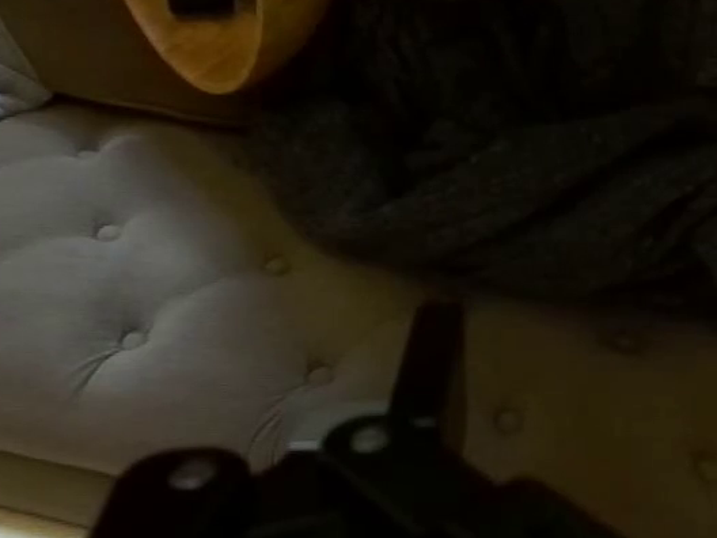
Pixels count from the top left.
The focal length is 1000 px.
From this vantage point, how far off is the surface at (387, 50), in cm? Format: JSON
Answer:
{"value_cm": 86.0}
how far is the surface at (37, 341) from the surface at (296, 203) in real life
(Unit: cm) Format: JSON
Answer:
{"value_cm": 22.8}
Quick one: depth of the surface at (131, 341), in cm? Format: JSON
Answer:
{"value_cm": 85.4}
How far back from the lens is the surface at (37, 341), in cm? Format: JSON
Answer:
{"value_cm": 85.2}
